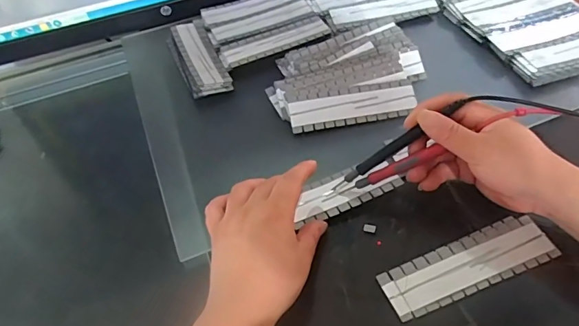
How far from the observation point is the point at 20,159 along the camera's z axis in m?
0.47

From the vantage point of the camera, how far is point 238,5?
0.58 metres

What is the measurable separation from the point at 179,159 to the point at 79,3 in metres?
0.27

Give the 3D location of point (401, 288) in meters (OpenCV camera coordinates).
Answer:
(0.084, 0.095, 0.333)

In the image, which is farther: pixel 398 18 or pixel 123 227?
pixel 398 18

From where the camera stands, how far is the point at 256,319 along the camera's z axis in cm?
27.1

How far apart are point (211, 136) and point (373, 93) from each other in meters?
0.17

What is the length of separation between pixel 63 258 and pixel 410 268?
0.960 ft

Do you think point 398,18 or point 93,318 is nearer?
point 93,318

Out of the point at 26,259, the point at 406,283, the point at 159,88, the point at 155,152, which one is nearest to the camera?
the point at 406,283

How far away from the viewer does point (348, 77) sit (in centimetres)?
45.6

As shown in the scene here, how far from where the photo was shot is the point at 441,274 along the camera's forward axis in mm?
335

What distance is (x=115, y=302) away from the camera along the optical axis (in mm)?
353

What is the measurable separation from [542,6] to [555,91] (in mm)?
135

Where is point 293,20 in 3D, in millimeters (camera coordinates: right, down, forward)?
(5, -175, 546)

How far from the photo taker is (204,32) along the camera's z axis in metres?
0.55

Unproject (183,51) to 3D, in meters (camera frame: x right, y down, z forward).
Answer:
(-0.127, -0.134, 0.528)

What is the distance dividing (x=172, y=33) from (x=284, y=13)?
14.2 centimetres

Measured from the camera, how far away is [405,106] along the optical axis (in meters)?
0.44

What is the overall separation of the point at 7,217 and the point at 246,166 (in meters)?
0.23

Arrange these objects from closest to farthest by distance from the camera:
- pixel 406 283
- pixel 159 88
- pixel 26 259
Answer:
pixel 406 283 → pixel 26 259 → pixel 159 88

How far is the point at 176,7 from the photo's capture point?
580mm
